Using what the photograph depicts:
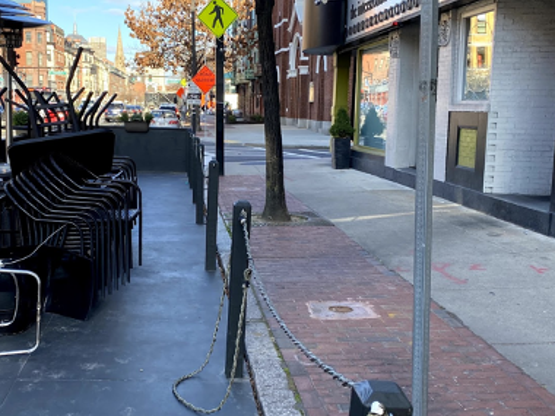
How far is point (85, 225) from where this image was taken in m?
5.53

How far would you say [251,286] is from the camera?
20.7 feet

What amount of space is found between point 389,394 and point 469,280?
497 centimetres

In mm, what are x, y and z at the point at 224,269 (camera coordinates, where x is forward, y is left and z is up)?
(6854, 534, -610)

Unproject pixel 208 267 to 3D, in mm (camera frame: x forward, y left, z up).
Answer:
(7089, 718, -617)

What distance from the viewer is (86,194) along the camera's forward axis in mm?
6655

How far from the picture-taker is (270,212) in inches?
391

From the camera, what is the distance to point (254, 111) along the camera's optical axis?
67462 millimetres

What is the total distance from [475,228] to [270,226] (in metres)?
2.65

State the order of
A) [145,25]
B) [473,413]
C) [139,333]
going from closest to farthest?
[473,413] → [139,333] → [145,25]

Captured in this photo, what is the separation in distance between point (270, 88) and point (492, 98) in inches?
128

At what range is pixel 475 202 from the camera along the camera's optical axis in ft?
35.4

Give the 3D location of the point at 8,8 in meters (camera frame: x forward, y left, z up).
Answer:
(8.62, 3.46, 2.57)

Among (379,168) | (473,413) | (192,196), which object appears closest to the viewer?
(473,413)

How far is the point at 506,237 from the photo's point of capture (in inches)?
343

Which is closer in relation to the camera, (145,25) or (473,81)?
(473,81)

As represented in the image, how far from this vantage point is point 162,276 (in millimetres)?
6772

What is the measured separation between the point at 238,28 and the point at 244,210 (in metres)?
53.5

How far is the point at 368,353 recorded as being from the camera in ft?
15.6

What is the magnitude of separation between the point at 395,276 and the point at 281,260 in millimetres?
1273

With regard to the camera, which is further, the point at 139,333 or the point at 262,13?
the point at 262,13

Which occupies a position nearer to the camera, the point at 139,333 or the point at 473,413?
the point at 473,413

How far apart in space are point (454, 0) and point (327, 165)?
855 centimetres
